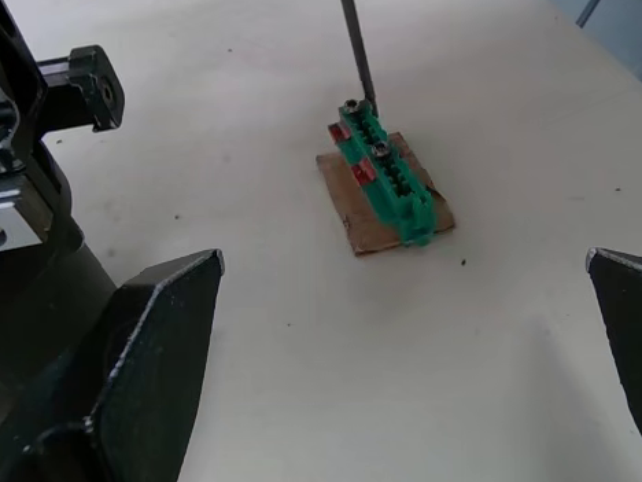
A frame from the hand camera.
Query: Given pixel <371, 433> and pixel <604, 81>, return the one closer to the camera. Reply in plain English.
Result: From the camera's viewpoint, the closer of pixel <371, 433> and pixel <604, 81> is pixel <371, 433>.
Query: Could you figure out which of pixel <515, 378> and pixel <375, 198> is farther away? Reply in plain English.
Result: Out of pixel <515, 378> and pixel <375, 198>, the one further from the camera is pixel <375, 198>.
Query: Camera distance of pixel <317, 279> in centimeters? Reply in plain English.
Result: In this image, the depth of pixel <317, 279> is roughly 13.6 cm.
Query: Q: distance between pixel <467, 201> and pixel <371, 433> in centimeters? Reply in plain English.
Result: Going straight from pixel <467, 201> to pixel <371, 433> covers 6.8 cm.
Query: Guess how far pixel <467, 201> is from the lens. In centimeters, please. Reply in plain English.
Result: The depth of pixel <467, 201> is 14.5 cm.
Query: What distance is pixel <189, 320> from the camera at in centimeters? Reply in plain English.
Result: Relative to the camera, pixel <189, 320> sits at a depth of 8.7 cm.
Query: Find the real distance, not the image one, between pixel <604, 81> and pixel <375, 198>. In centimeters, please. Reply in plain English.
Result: The Euclidean distance from pixel <604, 81> to pixel <375, 198> measures 9.5 cm.
